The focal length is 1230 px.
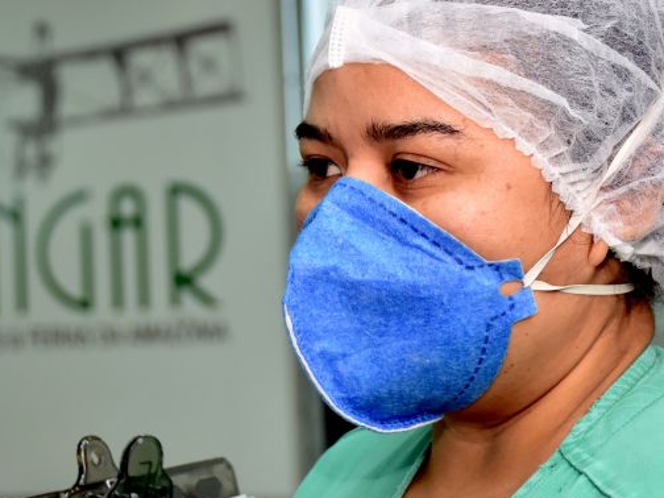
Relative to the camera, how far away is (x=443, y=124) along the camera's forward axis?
1.11m

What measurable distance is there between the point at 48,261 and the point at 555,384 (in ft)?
8.23

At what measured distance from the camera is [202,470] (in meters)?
1.33

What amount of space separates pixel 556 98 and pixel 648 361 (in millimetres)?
266

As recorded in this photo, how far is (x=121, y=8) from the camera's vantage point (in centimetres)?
336

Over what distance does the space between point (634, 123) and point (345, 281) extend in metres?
0.31

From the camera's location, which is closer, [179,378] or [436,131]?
[436,131]

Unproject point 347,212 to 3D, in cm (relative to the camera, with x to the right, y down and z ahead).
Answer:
(1, -3, 115)

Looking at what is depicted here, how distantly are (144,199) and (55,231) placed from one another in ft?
0.97

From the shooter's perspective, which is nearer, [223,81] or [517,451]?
[517,451]

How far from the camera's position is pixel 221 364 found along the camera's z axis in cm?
328

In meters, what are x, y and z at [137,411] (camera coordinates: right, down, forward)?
(-0.53, 0.44, 3.37)

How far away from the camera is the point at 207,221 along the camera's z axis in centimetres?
326

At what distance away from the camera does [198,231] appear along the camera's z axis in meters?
3.28

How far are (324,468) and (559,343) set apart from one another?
459mm

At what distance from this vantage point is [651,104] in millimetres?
1161

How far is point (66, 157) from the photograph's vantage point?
3434mm

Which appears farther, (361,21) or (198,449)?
(198,449)

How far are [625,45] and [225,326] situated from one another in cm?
223

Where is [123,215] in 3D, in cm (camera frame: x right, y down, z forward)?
(-57, -9, 336)

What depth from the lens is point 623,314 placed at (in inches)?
47.2
